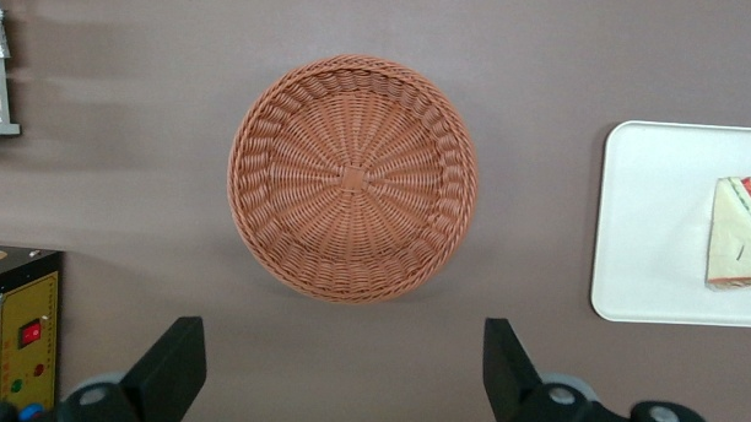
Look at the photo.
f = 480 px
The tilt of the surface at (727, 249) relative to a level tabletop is 3 degrees.
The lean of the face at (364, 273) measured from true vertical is 45 degrees.
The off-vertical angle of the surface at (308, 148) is 87 degrees.
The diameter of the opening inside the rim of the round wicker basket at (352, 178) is 275 millimeters.
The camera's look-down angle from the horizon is 81 degrees.
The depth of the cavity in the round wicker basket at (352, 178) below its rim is 46 millimeters.
